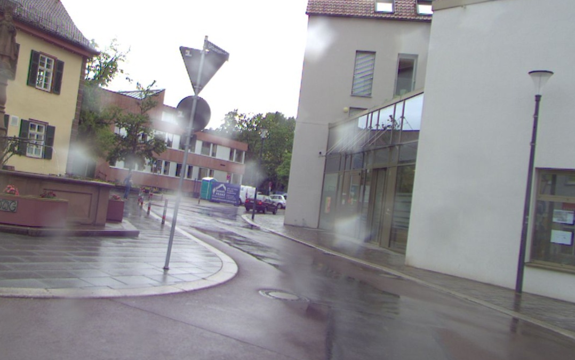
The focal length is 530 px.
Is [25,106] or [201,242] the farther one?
[25,106]

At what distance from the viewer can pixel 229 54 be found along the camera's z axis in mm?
9094

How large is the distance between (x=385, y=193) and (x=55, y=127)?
15342 millimetres

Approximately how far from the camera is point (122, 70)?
36573 millimetres

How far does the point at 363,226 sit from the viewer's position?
22102 millimetres

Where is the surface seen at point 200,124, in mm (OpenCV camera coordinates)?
(-1430, -867, 8491)

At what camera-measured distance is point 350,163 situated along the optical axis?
2411 cm

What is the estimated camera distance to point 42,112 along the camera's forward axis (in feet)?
75.9

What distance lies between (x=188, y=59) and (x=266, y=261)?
16.9 ft

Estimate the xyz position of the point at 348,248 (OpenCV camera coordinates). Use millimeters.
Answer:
(2015, 2225, 18642)

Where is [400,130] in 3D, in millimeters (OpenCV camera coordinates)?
(3878, -1690, 19441)

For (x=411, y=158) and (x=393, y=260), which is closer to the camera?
(x=393, y=260)

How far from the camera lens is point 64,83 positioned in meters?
24.2

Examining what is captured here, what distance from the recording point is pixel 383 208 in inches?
812

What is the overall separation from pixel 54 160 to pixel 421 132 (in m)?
17.1

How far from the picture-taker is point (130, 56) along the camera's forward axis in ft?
119

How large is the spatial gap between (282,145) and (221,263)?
66114 mm

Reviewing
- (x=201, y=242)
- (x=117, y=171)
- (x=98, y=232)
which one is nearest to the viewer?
(x=98, y=232)

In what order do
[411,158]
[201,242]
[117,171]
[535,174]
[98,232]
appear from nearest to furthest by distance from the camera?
[98,232], [201,242], [535,174], [411,158], [117,171]

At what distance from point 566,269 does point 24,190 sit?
481 inches

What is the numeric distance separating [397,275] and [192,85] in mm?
7614

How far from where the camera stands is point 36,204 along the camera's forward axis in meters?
9.00

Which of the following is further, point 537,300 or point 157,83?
point 157,83
